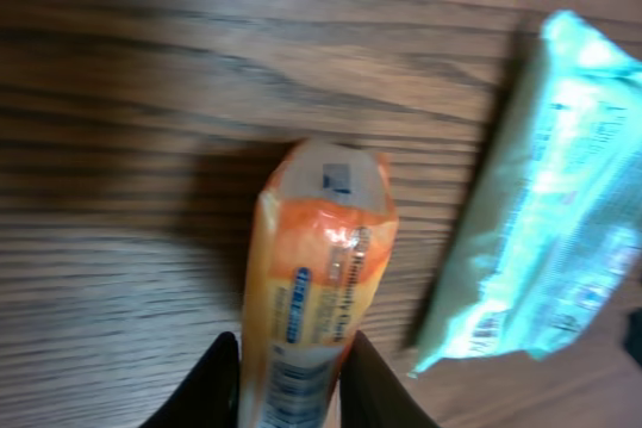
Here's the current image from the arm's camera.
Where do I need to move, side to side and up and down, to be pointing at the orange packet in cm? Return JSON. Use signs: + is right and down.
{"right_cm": 0.6, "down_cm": -3.6}

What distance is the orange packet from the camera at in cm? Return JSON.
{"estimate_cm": 6.6}

